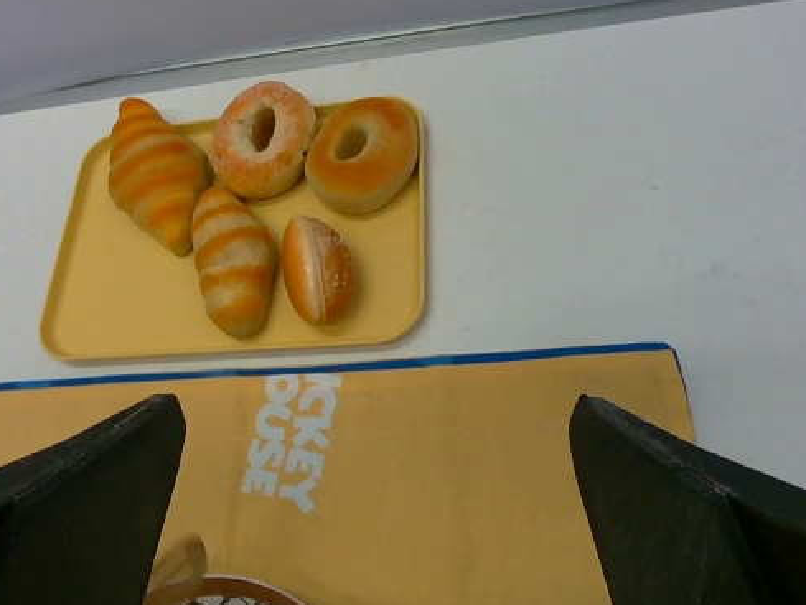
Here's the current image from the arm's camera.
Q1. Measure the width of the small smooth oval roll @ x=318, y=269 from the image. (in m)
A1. I'd say 0.049 m.

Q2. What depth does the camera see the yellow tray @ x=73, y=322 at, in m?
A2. Around 0.519 m.

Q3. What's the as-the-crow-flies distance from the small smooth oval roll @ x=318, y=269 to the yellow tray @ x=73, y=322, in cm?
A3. The distance is about 22.3 cm.

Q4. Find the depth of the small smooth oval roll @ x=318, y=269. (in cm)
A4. 43.6 cm, roughly.

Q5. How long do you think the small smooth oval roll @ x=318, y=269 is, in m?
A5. It's 0.075 m long.

